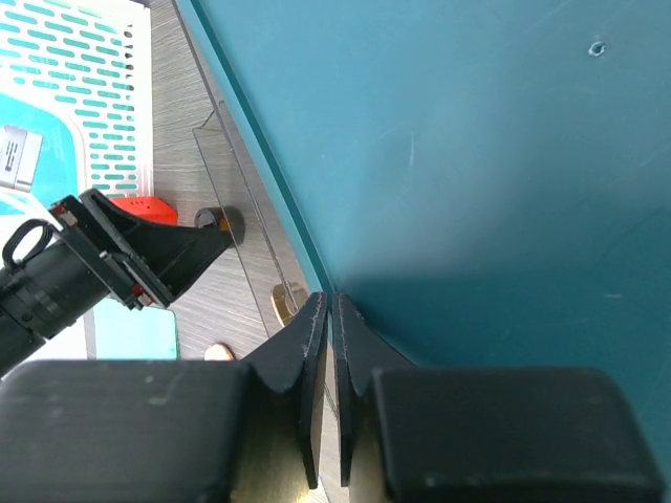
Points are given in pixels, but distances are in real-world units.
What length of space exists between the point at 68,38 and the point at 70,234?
1.047ft

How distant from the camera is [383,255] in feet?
0.428

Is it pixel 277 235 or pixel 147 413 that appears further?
pixel 277 235

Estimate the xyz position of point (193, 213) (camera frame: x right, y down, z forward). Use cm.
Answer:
(-16.0, -4.2, 45.6)

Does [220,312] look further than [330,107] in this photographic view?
Yes

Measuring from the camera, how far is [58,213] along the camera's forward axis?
0.930 ft

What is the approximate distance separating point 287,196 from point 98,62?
477 mm

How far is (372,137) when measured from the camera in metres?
0.128

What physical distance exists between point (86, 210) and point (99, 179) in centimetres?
27.7

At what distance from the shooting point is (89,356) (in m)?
0.780

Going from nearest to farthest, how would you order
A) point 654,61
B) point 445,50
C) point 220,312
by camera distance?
1. point 654,61
2. point 445,50
3. point 220,312

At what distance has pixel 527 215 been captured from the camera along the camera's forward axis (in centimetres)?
10.4

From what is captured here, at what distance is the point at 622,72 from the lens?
87 mm

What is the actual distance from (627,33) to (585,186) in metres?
0.032

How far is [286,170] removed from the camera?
149 mm

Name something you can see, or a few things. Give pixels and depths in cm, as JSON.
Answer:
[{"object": "teal box", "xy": [472, 158], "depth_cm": 11.1}]

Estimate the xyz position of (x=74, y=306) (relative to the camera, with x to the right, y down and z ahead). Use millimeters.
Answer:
(-189, 40, 293)

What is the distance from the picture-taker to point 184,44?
0.417 meters
